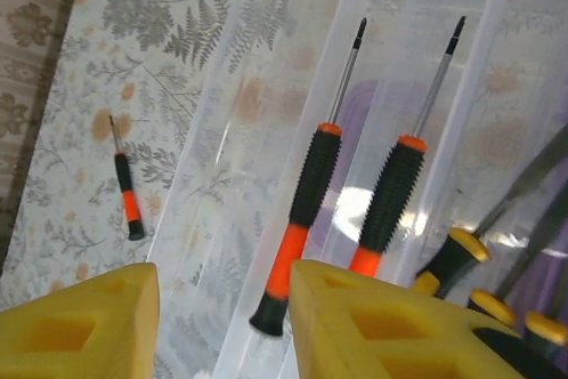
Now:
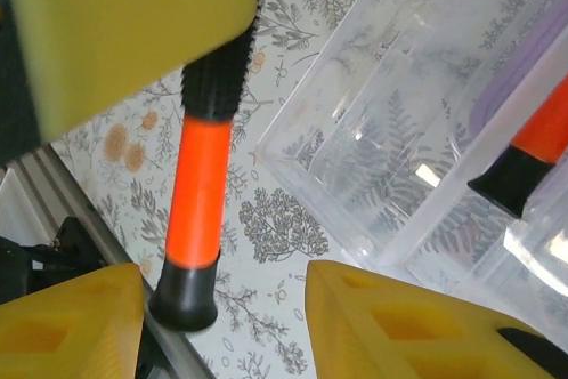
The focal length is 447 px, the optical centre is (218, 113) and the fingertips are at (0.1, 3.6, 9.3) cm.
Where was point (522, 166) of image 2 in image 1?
[272, 304]
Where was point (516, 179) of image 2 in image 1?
[271, 314]
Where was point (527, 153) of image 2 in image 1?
[273, 294]
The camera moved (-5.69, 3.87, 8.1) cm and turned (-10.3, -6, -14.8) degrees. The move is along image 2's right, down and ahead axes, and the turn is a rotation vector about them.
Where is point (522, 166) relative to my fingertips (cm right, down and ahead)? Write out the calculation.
In image 1: (272, 304)
Lens distortion: small
Corrected for the turn = (272, 304) rotated by (10.3, 6, 14.8) degrees = (277, 230)
Shift in x = 277 - 522 = -245 px
Pixels from centre = 277 - 218 = 59 px
Depth = (focal length * move right - pixels from centre * move ahead) / shift = (447 * (-5.69) - 59 * 8.1) / (-245) = (-2543.43 - 477.9) / (-245) = -3021.33 / (-245) = 12.3 cm
Right of the camera = (x - centre x) * depth / focal length = (522 - 218) * 12.3 / 447 = 8.4 cm
Down from the camera = (y - centre y) * depth / focal length = (166 - 113) * 12.3 / 447 = 1.5 cm
Offset = (right, down, depth) - fingertips = (8.4, 1.5, 12.3) - (0.1, 3.6, 9.3) = (8.3, -2.1, 3.0) cm
Between the fingers? no
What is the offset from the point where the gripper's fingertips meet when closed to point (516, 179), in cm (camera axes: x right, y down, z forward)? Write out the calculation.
In image 1: (271, 314)
Lens distortion: small
Corrected for the turn = (271, 314) rotated by (10.3, 6, 14.8) degrees = (273, 238)
Shift in x = 273 - 516 = -243 px
Pixels from centre = 273 - 218 = 55 px
Depth = (focal length * move right - pixels from centre * move ahead) / shift = (447 * (-5.69) - 55 * 8.1) / (-243) = (-2543.43 - 445.5) / (-243) = -2988.93 / (-243) = 12.3 cm
Right of the camera = (x - centre x) * depth / focal length = (516 - 218) * 12.3 / 447 = 8.2 cm
Down from the camera = (y - centre y) * depth / focal length = (179 - 113) * 12.3 / 447 = 1.8 cm
Offset = (right, down, depth) - fingertips = (8.2, 1.8, 12.3) - (0.1, 3.6, 9.3) = (8.1, -1.8, 3.0) cm
Between the fingers? no
